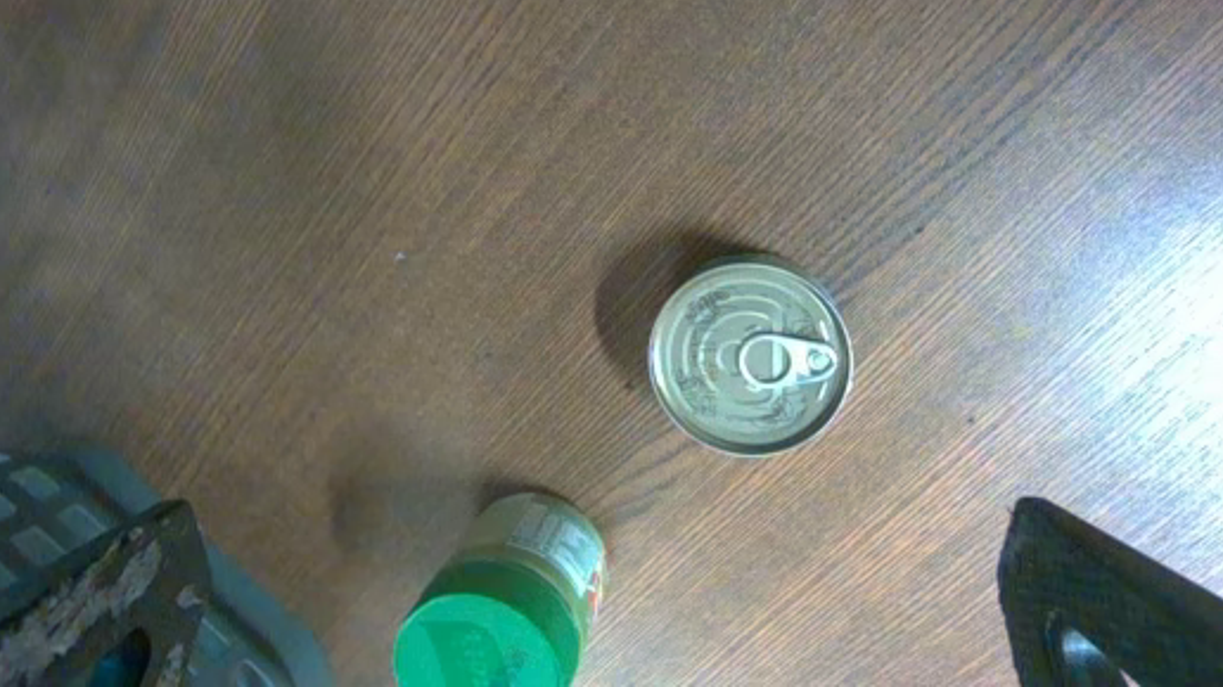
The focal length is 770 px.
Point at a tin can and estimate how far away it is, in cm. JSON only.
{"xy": [750, 351], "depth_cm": 29.1}
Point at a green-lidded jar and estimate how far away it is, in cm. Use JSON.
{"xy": [503, 614], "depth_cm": 27.3}
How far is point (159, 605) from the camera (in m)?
0.081
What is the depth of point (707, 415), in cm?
29.9
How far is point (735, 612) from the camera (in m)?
0.344
